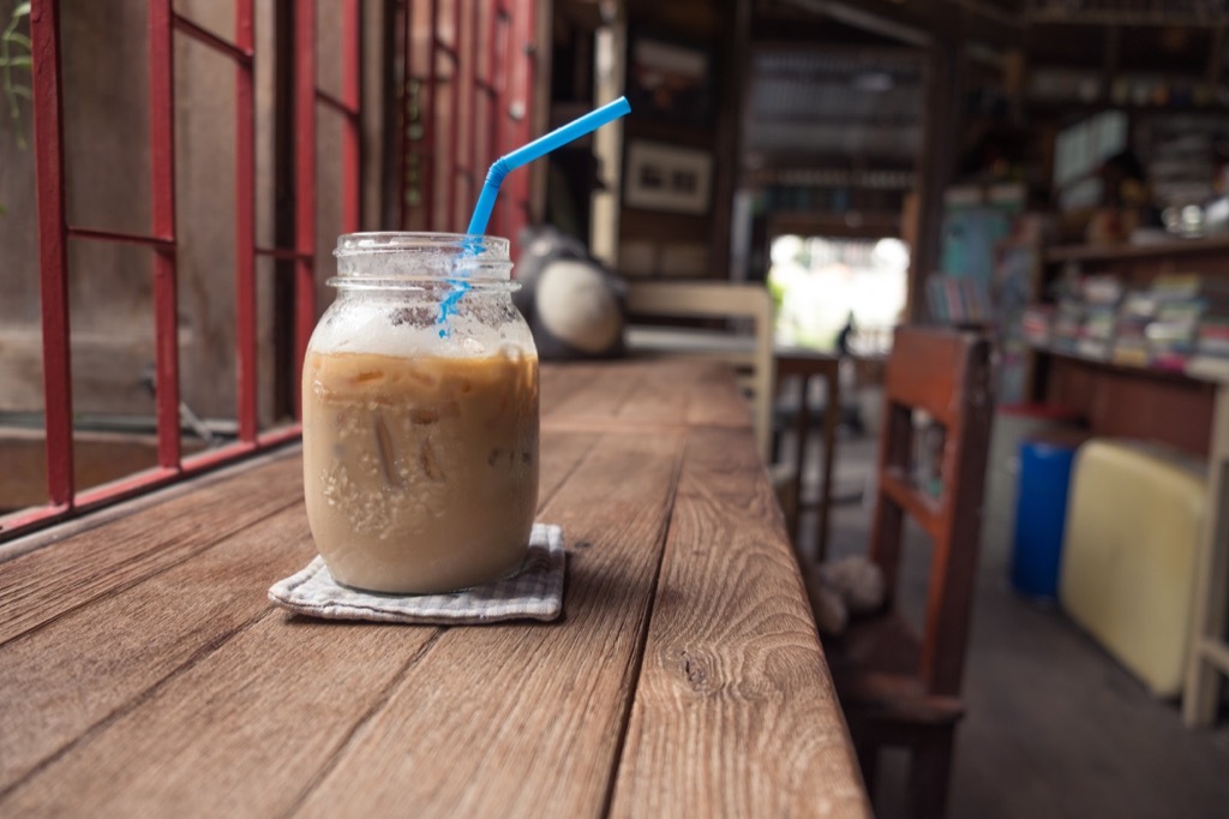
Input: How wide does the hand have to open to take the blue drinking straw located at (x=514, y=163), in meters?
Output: I'd say 0.006 m.
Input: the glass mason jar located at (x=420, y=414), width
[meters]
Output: That'd be about 0.084 m.
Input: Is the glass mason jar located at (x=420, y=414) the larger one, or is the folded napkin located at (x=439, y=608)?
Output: I'd go with the glass mason jar.
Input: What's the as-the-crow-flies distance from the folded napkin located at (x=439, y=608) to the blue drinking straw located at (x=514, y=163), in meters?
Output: Looks like 0.161 m.
